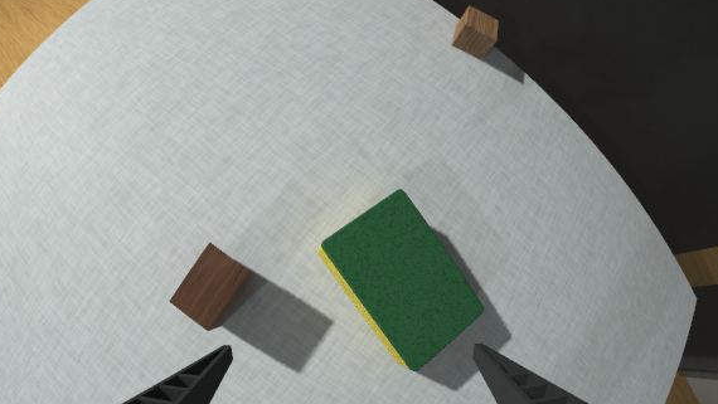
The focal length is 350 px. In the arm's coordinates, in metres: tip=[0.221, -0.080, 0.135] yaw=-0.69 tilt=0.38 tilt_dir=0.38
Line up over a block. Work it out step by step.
Block: pixel (212, 288)
Where the gripper would land: (317, 327)
Gap right in the image ≈ -0.071 m
Gap up in the image ≈ 0.027 m
Image right, in the arm's axes = (cos(yaw), sin(yaw)) = (cos(-0.69), sin(-0.69)) = (0.771, -0.637)
Image up, in the arm's axes = (-sin(yaw), cos(yaw)) = (0.637, 0.771)
Move = gap right * image right + gap up * image up = -0.071 * (0.771, -0.637) + 0.027 * (0.637, 0.771) = (-0.038, 0.066) m
Target = tip + move = (0.221, -0.080) + (-0.038, 0.066) = (0.183, -0.014) m
Length of the move = sqrt((-0.038)^2 + 0.066^2) = 0.076 m
Lined up before moving (within 0.02 m)? 0.076 >= 0.02, so no
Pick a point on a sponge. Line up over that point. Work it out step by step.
Sponge: pixel (401, 280)
Where the gripper would land: (317, 327)
Gap right in the image ≈ 0.054 m
Gap up in the image ≈ 0.034 m
Image right, in the arm's axes = (cos(yaw), sin(yaw)) = (cos(-0.69), sin(-0.69)) = (0.771, -0.637)
Image up, in the arm's axes = (-sin(yaw), cos(yaw)) = (0.637, 0.771)
Move = gap right * image right + gap up * image up = 0.054 * (0.771, -0.637) + 0.034 * (0.637, 0.771) = (0.063, -0.008) m
Target = tip + move = (0.221, -0.080) + (0.063, -0.008) = (0.284, -0.088) m
Length of the move = sqrt(0.063^2 + (-0.008)^2) = 0.064 m
Lined up before moving (within 0.02 m)? 0.064 >= 0.02, so no
